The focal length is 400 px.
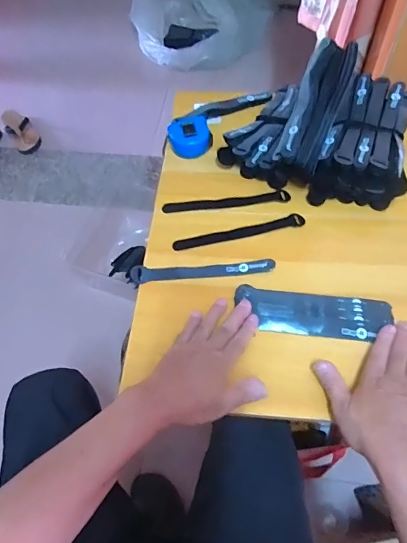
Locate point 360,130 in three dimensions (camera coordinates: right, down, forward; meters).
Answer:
(0.235, -0.211, 0.597)

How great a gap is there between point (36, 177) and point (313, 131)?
1080mm

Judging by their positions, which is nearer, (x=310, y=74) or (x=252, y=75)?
(x=310, y=74)

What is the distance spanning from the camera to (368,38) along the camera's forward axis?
0.87m

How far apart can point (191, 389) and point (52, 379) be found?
26.3cm

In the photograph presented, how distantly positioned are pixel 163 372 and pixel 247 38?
5.119 ft

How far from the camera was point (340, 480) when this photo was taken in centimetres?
81.9

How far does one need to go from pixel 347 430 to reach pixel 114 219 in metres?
0.99

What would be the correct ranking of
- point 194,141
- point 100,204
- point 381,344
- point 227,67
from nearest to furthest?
point 381,344 < point 194,141 < point 100,204 < point 227,67

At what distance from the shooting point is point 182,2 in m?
1.82

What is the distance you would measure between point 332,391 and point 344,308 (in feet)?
0.39

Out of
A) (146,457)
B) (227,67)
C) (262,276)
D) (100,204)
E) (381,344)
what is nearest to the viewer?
(381,344)

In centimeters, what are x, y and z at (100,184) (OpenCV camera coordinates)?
(-35.1, -29.9, 137.1)

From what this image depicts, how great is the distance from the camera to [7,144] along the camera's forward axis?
4.797ft

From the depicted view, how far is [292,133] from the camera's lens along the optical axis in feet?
1.84

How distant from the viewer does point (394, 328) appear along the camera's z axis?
497 mm

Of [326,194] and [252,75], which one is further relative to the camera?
[252,75]

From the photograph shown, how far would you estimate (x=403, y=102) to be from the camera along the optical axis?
621 mm

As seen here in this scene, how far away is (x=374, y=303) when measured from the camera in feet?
1.73

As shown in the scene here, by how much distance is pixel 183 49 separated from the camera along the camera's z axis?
5.239ft

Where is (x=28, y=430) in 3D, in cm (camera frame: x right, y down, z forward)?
(-24.8, 22.5, 56.8)

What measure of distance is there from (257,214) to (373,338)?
0.25 m

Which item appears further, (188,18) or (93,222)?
(188,18)
